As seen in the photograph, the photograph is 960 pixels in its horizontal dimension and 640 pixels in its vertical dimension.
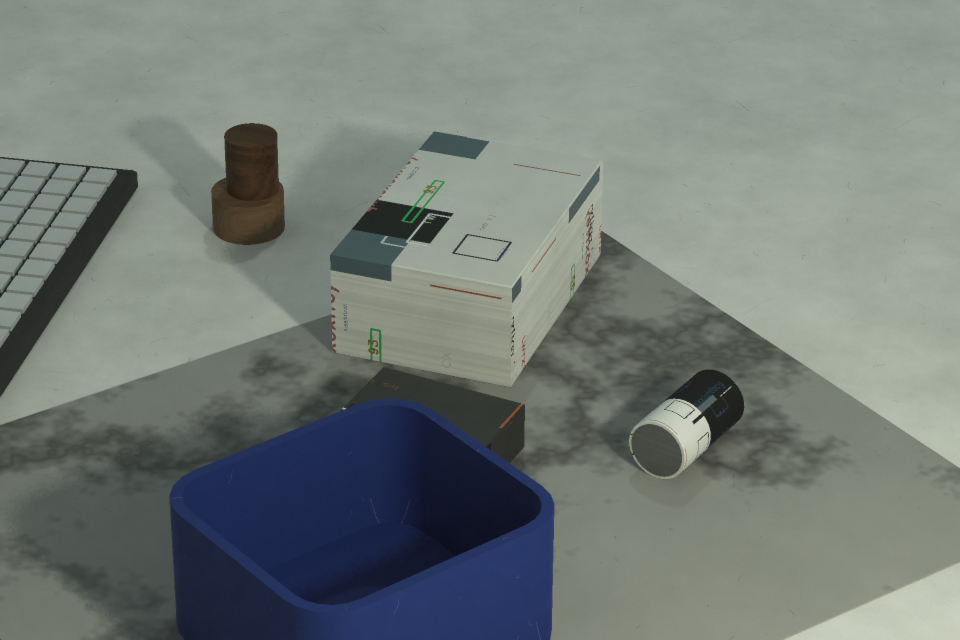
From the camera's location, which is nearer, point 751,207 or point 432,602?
point 432,602

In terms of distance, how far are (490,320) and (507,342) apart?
1.5cm

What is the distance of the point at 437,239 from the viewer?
1567 millimetres

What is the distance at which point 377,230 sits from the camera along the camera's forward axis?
1.576 m

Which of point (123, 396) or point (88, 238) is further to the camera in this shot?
point (88, 238)

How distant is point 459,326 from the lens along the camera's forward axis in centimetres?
154.7

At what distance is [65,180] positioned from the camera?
67.97 inches

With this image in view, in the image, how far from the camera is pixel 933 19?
196.7cm

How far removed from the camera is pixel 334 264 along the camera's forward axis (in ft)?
5.106

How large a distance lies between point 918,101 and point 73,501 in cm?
66.6

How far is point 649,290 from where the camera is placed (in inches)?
64.82

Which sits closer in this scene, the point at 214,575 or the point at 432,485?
the point at 214,575

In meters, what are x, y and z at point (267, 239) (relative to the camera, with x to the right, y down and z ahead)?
(-0.123, -0.047, 1.694)

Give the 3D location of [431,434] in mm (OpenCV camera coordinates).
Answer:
(-23, 55, 1399)

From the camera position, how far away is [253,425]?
1522 millimetres

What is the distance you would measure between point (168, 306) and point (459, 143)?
7.49 inches

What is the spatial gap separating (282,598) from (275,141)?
467mm
